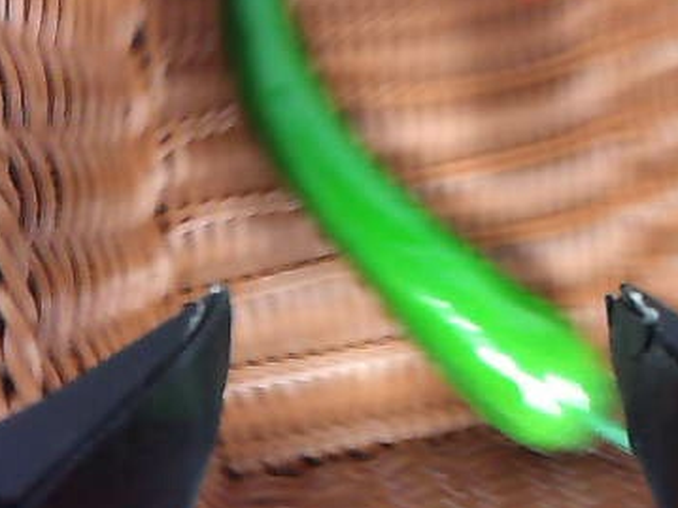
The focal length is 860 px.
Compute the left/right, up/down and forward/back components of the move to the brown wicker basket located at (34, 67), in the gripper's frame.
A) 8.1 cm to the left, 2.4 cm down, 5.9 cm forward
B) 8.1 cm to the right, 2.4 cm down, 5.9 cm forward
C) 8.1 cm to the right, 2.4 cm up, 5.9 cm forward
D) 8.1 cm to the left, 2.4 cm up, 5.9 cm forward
D
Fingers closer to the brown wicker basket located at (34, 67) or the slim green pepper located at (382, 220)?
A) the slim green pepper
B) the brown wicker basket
A
